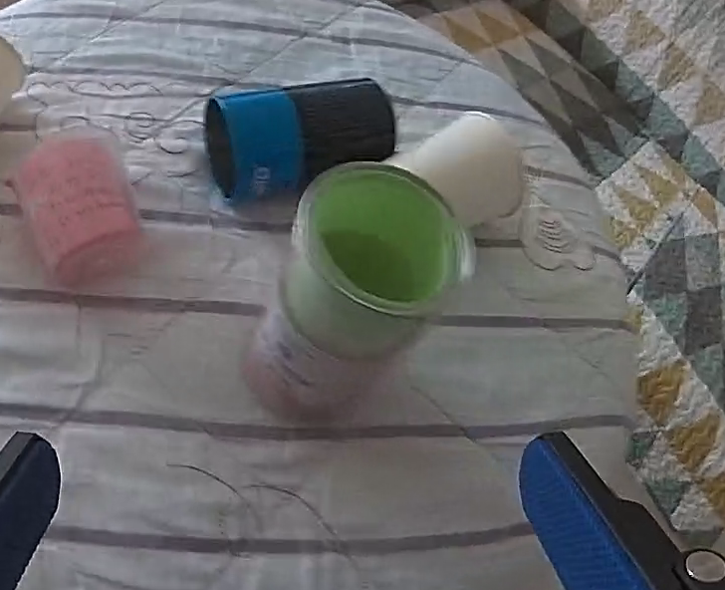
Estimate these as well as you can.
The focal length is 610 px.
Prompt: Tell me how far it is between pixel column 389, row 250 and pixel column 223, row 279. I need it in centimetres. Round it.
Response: About 13 centimetres.

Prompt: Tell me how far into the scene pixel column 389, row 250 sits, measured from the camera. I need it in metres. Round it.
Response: 0.25 metres or so.

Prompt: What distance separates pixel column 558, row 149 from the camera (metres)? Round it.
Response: It's 0.48 metres away.

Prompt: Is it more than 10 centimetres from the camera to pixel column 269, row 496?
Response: yes

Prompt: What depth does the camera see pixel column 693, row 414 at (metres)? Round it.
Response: I'd say 0.84 metres.

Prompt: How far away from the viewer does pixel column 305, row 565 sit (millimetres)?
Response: That's 278 millimetres.

